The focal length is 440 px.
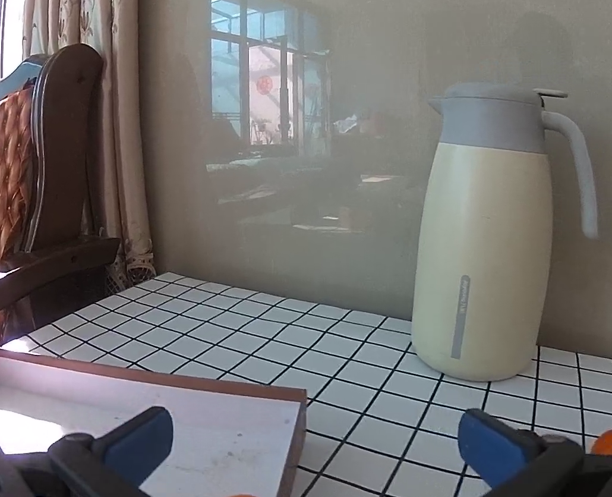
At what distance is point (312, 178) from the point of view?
58.0 cm

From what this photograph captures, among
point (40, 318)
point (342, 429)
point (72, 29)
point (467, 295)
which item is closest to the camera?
point (342, 429)

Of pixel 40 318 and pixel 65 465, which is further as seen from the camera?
pixel 40 318

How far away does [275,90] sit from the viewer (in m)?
0.579

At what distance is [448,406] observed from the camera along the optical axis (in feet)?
1.152

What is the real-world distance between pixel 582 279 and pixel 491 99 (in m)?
0.243

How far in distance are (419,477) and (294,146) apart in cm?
43.9

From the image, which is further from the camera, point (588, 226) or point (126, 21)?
point (126, 21)

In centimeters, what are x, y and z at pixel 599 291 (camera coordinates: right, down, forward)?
(33.3, 3.8, 42.3)

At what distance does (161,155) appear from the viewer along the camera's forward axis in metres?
0.705

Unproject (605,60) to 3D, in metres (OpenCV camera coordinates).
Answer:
(0.317, -0.217, 0.370)

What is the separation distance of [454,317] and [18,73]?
2.914 ft

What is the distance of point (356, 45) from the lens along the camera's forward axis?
510 mm

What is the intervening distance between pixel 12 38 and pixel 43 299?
44.33 inches

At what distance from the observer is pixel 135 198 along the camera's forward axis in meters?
0.707

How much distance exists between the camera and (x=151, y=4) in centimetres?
65.0

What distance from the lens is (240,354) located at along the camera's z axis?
1.462ft

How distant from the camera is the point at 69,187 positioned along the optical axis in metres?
0.643

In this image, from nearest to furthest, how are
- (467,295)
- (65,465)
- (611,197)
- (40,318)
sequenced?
(65,465)
(467,295)
(611,197)
(40,318)

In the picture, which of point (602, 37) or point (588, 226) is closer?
point (588, 226)

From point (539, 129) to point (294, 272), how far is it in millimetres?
386

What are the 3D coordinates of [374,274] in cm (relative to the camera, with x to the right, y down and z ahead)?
(8.8, 3.2, 56.3)

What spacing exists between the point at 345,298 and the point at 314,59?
1.048 feet
